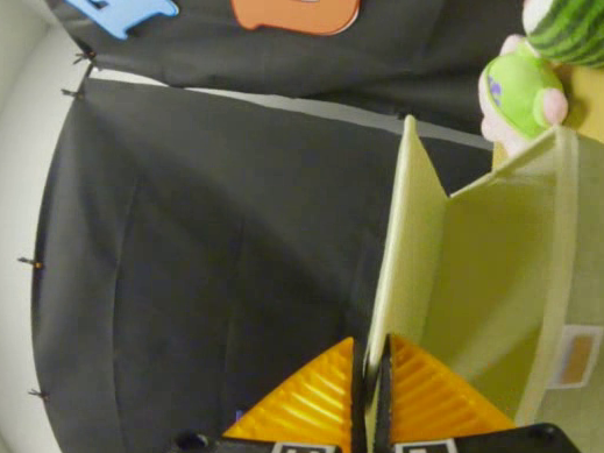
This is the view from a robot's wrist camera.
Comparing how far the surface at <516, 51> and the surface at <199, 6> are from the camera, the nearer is the surface at <516, 51>.
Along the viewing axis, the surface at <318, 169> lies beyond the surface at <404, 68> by 28 cm.
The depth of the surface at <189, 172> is 105 cm.
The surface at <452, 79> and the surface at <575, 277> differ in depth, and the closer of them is the surface at <575, 277>.
